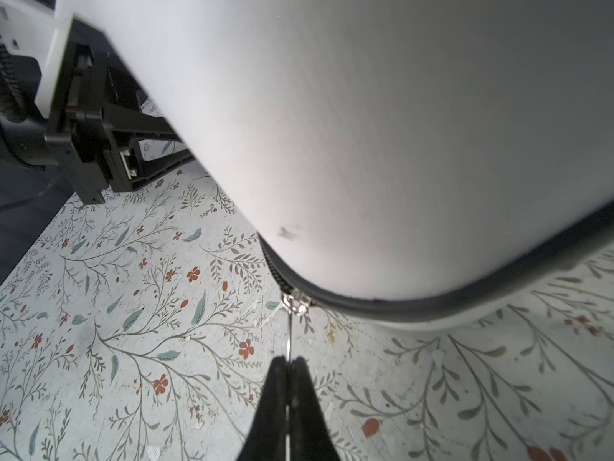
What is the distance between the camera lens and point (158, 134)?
18.1 cm

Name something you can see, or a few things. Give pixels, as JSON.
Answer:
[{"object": "shell", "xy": [413, 139]}, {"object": "slider", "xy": [295, 302]}]

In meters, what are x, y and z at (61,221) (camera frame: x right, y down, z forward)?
(-0.478, -0.017, 0.470)

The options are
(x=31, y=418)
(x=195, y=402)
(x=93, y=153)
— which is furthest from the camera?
(x=31, y=418)

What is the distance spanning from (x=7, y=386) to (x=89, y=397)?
0.17 metres

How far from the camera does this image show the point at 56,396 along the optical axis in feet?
0.85

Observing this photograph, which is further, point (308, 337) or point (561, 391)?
point (308, 337)

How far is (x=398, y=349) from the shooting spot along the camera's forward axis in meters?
0.17

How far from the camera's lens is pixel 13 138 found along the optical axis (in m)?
0.15

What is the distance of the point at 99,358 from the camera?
26.3 centimetres

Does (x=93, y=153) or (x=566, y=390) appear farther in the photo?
(x=93, y=153)

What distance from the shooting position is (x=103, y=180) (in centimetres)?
17.4

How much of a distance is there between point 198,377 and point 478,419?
0.19 metres

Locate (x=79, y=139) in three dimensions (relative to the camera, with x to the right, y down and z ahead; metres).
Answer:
(-0.147, -0.055, 0.155)

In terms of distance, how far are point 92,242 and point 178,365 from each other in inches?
11.36

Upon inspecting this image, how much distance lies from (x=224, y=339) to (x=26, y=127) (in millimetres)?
198

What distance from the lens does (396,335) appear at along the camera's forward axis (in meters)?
0.17

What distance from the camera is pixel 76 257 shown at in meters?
0.38
